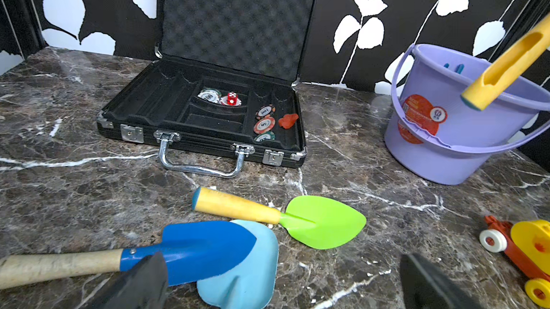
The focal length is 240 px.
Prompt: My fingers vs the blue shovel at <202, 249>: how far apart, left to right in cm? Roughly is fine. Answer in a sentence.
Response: Compared with the fingertips, the blue shovel at <202, 249> sits off to the side by 8 cm to the left.

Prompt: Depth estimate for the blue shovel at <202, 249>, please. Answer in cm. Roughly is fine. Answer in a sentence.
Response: The blue shovel at <202, 249> is at a depth of 24 cm.

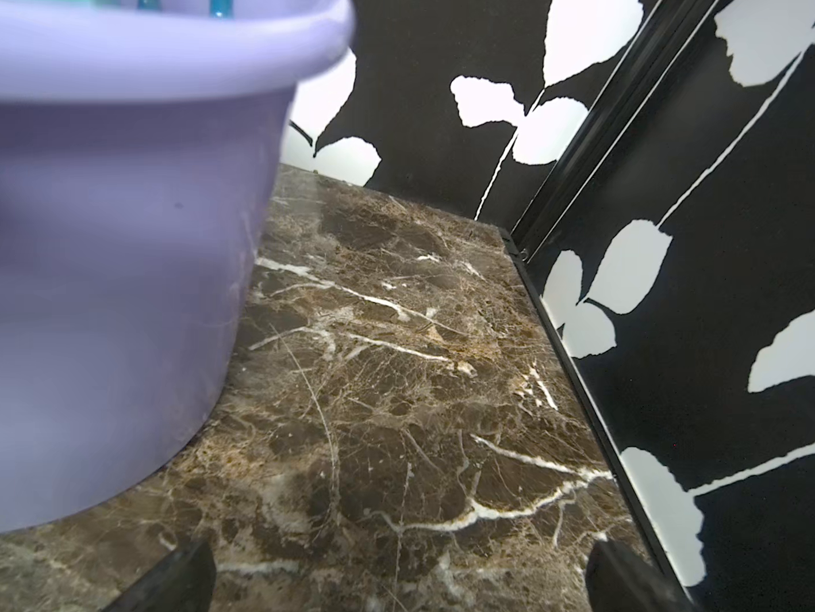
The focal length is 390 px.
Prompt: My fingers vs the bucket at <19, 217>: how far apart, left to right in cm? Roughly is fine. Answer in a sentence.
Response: Compared with the fingertips, the bucket sits off to the side by 7 cm to the left.

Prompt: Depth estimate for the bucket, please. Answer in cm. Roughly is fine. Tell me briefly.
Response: The bucket is at a depth of 7 cm.

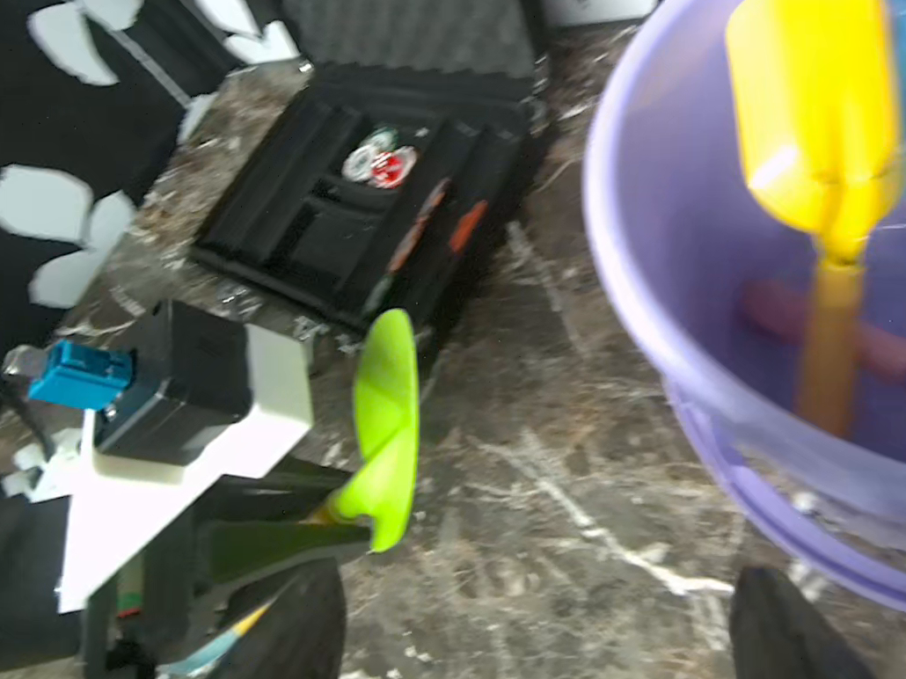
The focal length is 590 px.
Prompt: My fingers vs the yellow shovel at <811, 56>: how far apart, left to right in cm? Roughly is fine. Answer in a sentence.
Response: Compared with the fingertips, the yellow shovel sits off to the side by 10 cm to the right.

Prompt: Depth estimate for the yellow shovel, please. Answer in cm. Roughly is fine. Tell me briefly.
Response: The yellow shovel is at a depth of 22 cm.

